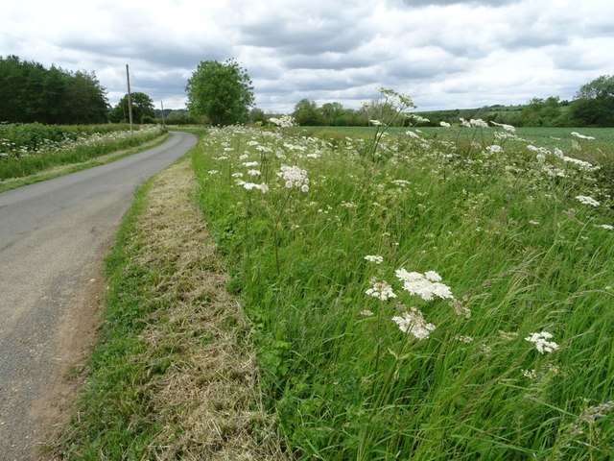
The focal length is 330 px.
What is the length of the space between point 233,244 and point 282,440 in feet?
9.20

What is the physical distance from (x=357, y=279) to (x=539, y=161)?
4.01 meters

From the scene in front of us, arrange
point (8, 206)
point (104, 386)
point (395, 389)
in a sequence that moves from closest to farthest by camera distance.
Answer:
1. point (395, 389)
2. point (104, 386)
3. point (8, 206)

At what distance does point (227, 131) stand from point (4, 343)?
16.9m

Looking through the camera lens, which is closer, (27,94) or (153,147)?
(153,147)

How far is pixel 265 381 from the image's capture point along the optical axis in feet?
8.31

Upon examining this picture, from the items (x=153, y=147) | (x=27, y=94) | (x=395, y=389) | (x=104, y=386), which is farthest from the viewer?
(x=27, y=94)

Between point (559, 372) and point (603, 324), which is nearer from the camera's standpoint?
point (559, 372)

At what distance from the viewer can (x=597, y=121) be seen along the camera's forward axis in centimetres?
4544

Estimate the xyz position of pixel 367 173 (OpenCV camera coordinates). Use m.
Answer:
(1.08, -1.02, 5.89)

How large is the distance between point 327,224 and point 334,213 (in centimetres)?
59

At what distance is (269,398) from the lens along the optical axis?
95.9 inches

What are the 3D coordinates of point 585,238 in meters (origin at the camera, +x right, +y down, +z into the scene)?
(3.14, 0.09, 3.73)

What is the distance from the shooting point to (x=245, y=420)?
2.33 meters

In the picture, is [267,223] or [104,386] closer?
[104,386]

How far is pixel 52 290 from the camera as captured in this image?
4504 mm

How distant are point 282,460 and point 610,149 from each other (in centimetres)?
1143

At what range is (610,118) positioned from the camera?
44250 mm

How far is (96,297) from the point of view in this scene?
4344 mm

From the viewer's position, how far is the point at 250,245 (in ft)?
14.3

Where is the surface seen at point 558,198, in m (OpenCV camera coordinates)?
(4.03, -0.51, 5.30)

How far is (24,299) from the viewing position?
14.0 feet

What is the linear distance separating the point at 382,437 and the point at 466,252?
2463 mm
